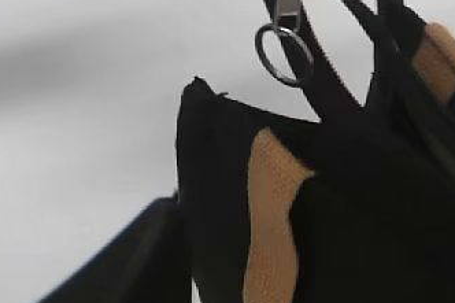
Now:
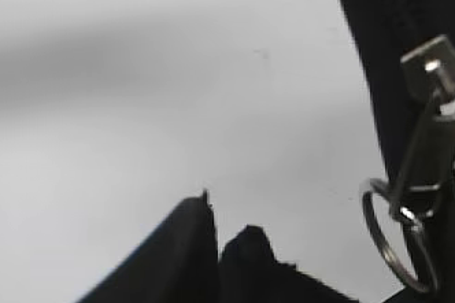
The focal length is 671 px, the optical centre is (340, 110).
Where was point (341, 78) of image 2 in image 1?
[245, 59]
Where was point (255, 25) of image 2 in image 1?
[169, 25]
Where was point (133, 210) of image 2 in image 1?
[84, 175]
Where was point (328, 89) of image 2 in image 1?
[235, 68]
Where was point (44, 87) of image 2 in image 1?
out of view
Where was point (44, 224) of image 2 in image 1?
[8, 194]
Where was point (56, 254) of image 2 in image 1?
[22, 215]
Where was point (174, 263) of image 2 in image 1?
on the gripper
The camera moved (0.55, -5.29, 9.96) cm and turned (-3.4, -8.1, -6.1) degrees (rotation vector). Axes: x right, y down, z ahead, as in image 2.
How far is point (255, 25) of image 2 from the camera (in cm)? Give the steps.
In image 1: (169, 25)
Lens distortion: small
Corrected for the turn = (169, 25) rotated by (3.4, 8.1, 6.1) degrees = (278, -26)
Disparity in y = -26 - 25 = -51 px
Pixels from centre = -26 - 110 = -136 px
Depth = (focal length * move down - pixels from centre * move ahead) / disparity = (671 * (-5.29) - (-136) * 9.96) / (-51) = (-3549.59 - (-1354.56)) / (-51) = -2195.03 / (-51) = 43.0 cm
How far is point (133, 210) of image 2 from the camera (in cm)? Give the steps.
In image 1: (84, 175)
Lens distortion: small
Corrected for the turn = (84, 175) rotated by (3.4, 8.1, 6.1) degrees = (185, 112)
Disparity in y = 112 - 210 = -98 px
Pixels from centre = 112 - 110 = 2 px
Depth = (focal length * move down - pixels from centre * move ahead) / disparity = (671 * (-5.29) - 2 * 9.96) / (-98) = (-3549.59 - 19.92) / (-98) = -3569.51 / (-98) = 36.4 cm
